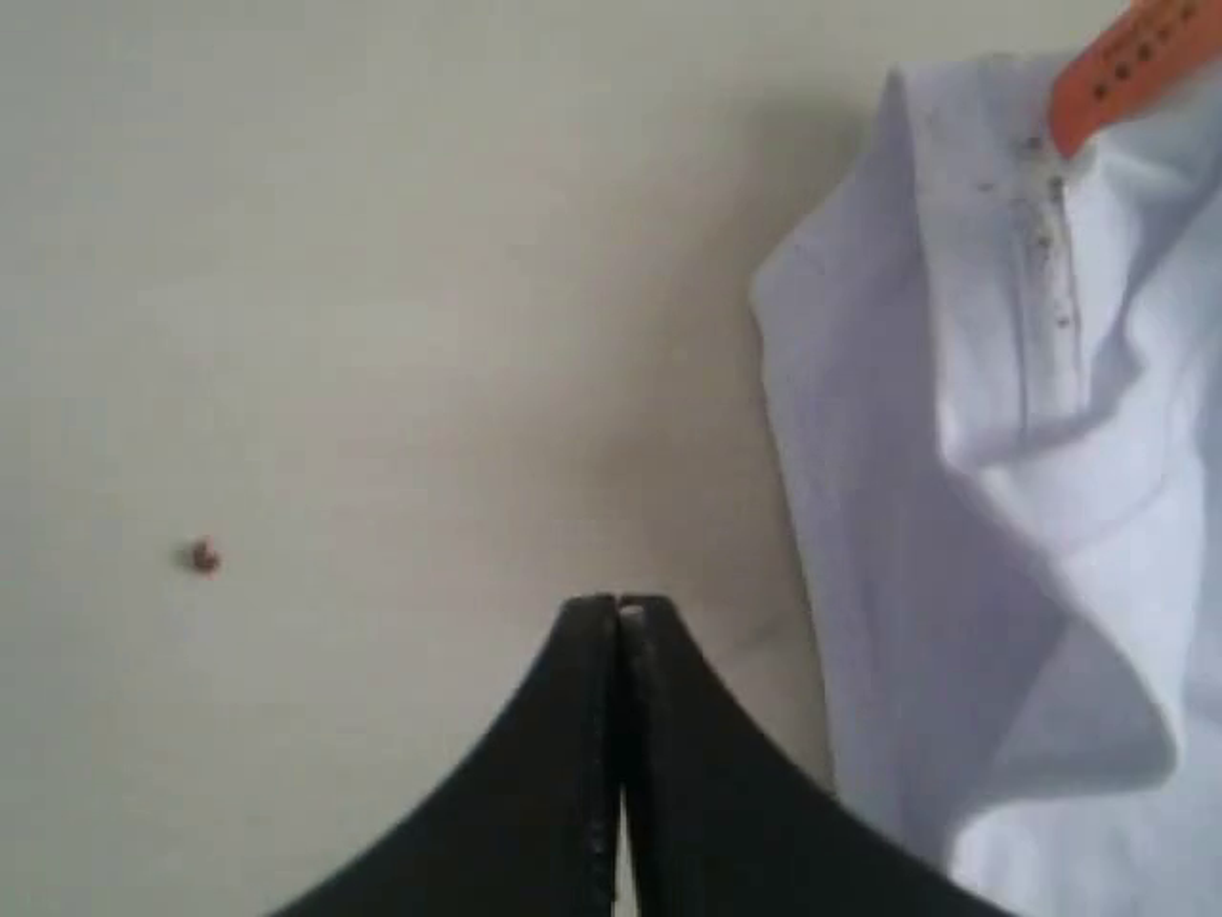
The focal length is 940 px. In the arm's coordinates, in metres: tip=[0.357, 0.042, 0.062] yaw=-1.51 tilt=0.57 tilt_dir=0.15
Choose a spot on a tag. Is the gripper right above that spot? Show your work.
Tag: pixel (1127, 58)
Going straight down, the gripper lands at: (636, 644)
Offset right in the image ≈ 0.114 m
Offset up in the image ≈ 0.134 m
Image right, in the arm's axes = (cos(yaw), sin(yaw)) = (cos(-1.51), sin(-1.51)) = (0.061, -0.998)
Image up, in the arm's axes = (-sin(yaw), cos(yaw)) = (0.998, 0.061)
Move = offset right * image right + offset up * image up = 0.114 * (0.061, -0.998) + 0.134 * (0.998, 0.061) = (0.141, -0.106) m
New position = tip + move = (0.357, 0.042) + (0.141, -0.106) = (0.498, -0.064) m
Distance to move = sqrt(0.141^2 + (-0.106)^2) = 0.176 m
Lined up (within 0.02 m)? 0.176 >= 0.02, so no
